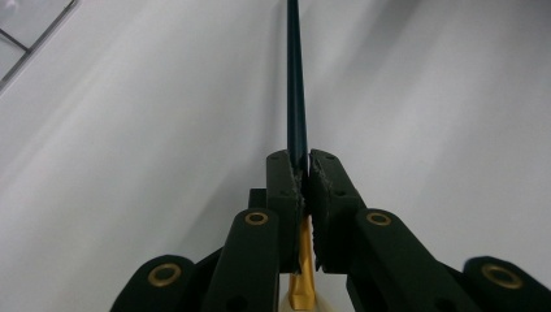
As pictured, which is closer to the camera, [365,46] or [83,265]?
[83,265]

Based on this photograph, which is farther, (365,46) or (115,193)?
(365,46)

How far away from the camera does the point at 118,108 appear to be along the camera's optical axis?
142 mm

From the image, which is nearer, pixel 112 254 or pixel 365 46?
pixel 112 254

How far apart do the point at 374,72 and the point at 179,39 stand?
0.347ft

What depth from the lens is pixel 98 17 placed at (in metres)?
0.15

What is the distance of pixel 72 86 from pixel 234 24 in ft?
0.30

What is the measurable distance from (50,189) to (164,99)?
68mm

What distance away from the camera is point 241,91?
5.71 inches

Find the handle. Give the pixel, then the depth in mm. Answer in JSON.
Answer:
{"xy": [296, 85], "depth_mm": 104}

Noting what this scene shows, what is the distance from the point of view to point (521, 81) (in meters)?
0.15

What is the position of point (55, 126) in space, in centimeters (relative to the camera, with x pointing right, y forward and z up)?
(-10.9, 13.9, 1.5)

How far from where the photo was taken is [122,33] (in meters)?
0.15

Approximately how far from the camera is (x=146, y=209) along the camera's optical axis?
0.13 metres

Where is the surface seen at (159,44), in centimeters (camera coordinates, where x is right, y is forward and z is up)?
(-6.2, 15.1, 6.0)

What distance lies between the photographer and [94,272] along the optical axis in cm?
12.4

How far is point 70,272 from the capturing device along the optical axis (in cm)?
12.4

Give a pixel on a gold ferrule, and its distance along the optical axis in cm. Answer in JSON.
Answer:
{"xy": [306, 260], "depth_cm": 8.7}

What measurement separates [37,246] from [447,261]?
0.19 m
